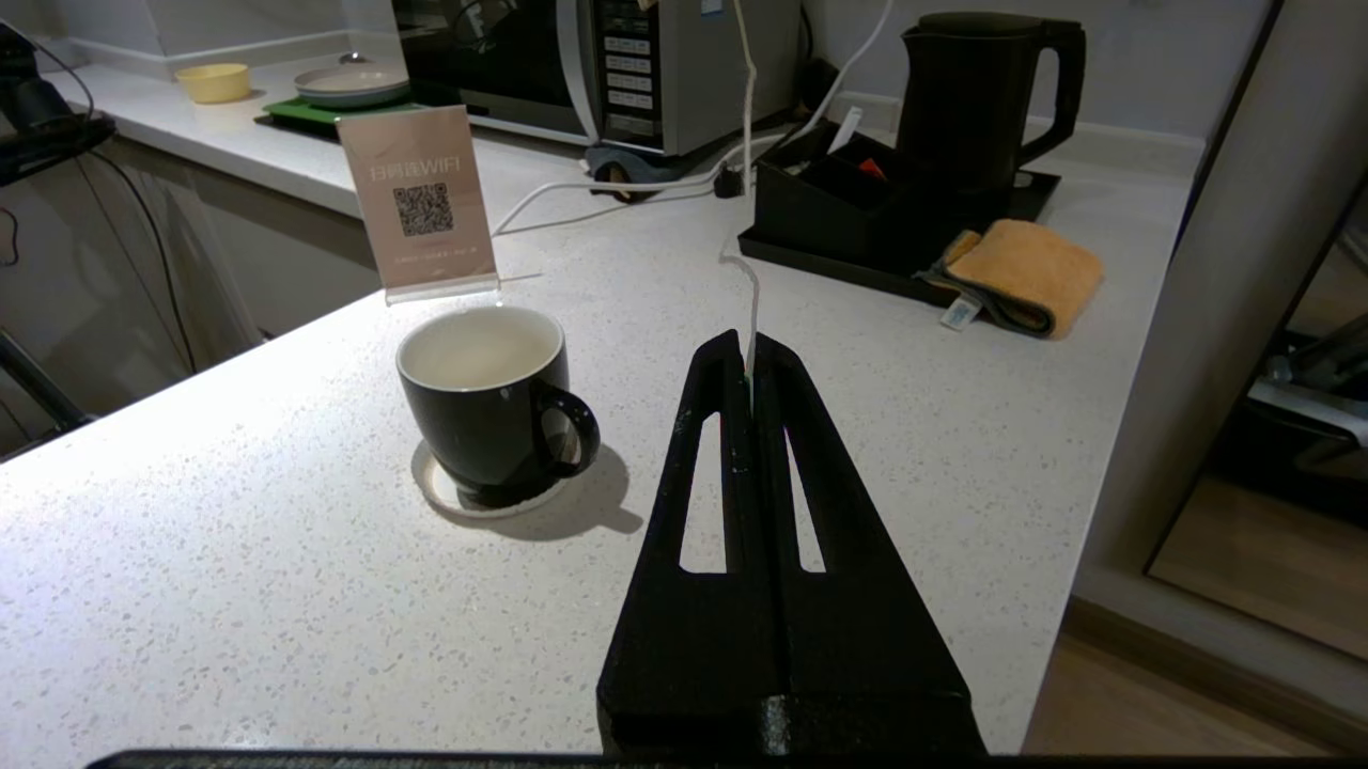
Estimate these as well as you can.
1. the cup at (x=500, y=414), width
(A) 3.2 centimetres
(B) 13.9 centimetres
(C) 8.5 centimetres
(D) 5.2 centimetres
C
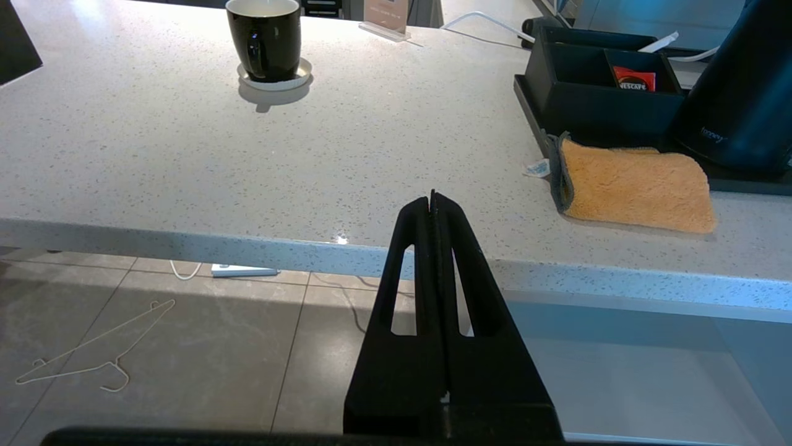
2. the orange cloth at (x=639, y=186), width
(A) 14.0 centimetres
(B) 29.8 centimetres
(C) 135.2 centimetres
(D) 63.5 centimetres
A
